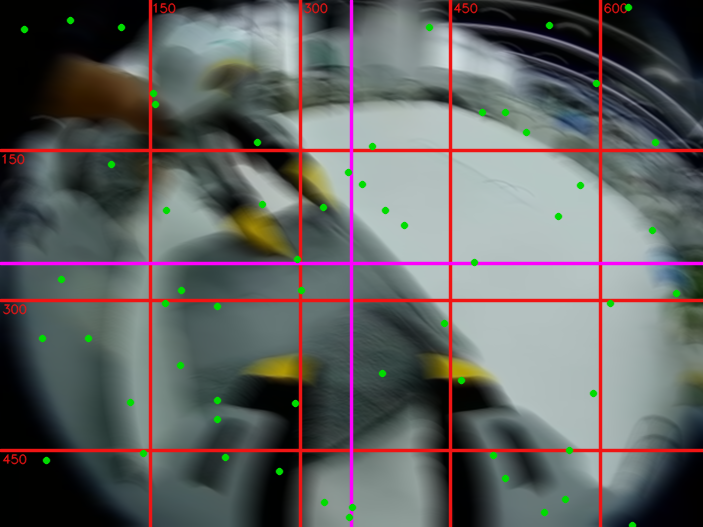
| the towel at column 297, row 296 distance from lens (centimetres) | 15.2 |
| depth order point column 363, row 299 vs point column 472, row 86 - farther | point column 472, row 86 |
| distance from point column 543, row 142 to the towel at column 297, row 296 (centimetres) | 281.2 |
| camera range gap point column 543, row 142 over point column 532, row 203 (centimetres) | 138.3 |
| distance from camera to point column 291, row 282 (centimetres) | 16.1 |
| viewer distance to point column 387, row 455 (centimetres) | 10.6 |
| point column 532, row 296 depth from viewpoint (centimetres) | 18.3 |
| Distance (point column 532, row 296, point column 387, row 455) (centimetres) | 19.2 |
